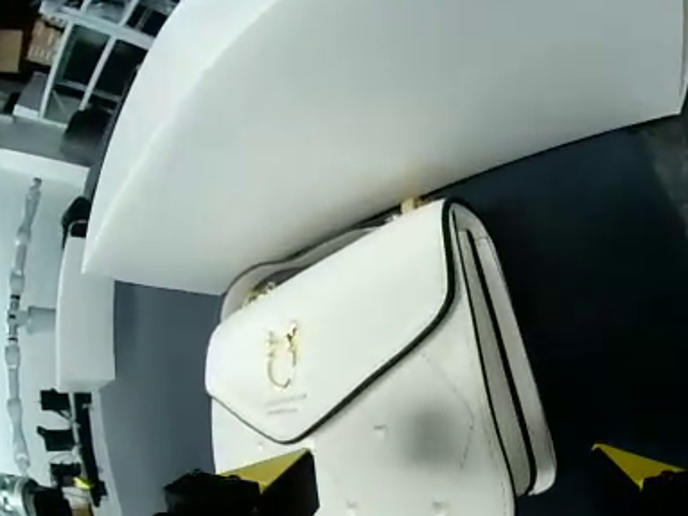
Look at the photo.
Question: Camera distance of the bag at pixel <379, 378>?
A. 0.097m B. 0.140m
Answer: B.

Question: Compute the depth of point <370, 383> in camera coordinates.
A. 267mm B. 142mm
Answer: B.

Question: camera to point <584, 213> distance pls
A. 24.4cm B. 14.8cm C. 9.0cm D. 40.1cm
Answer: B.

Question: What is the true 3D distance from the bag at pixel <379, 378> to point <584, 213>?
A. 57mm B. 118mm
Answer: B.

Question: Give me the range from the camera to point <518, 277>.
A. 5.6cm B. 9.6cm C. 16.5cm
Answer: C.

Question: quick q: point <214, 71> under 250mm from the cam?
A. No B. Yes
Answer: B.

